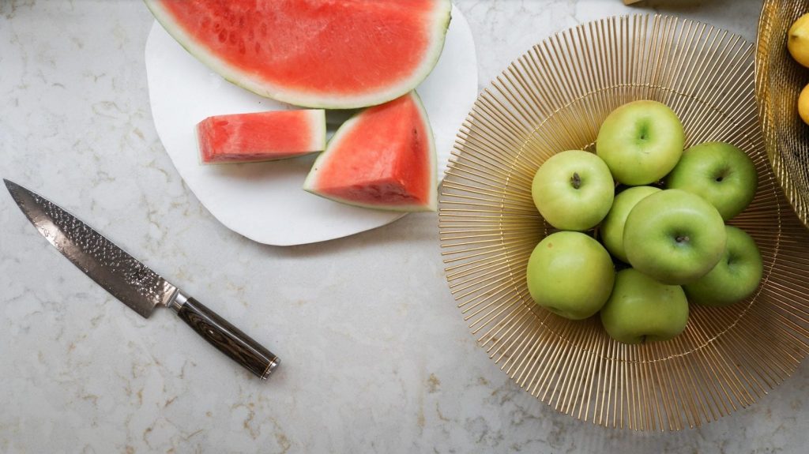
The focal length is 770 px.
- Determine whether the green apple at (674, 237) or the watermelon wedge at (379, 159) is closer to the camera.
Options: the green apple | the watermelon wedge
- the green apple
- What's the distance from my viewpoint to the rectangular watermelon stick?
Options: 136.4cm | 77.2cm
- 77.2cm
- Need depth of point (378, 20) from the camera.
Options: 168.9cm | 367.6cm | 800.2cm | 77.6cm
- 77.6cm
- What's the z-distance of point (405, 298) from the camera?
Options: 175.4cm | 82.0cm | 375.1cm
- 82.0cm
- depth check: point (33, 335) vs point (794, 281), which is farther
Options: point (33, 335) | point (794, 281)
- point (33, 335)
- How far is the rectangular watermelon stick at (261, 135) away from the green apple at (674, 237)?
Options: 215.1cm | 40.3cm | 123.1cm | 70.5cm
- 40.3cm
